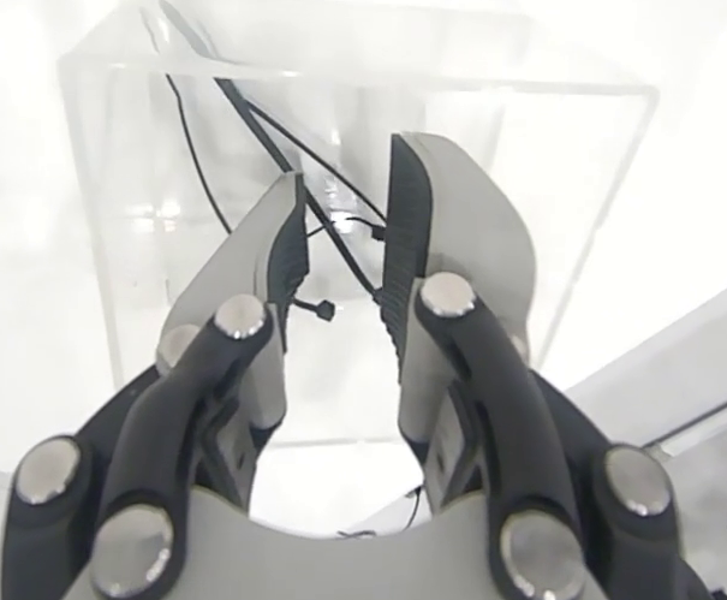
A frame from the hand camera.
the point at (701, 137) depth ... 14.4 cm
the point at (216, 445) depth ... 8.1 cm
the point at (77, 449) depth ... 7.6 cm
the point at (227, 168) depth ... 12.8 cm
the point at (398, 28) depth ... 10.9 cm
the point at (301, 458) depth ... 21.8 cm
